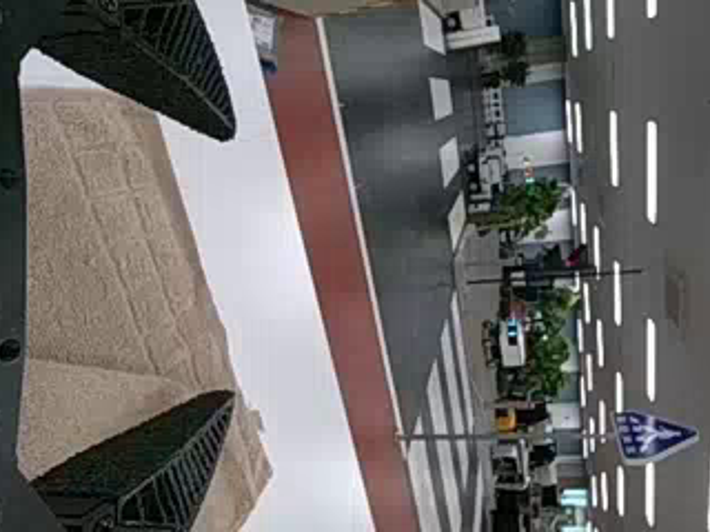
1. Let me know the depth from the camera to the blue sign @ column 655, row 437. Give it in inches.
120.7 in
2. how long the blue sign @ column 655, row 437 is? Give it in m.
0.483 m
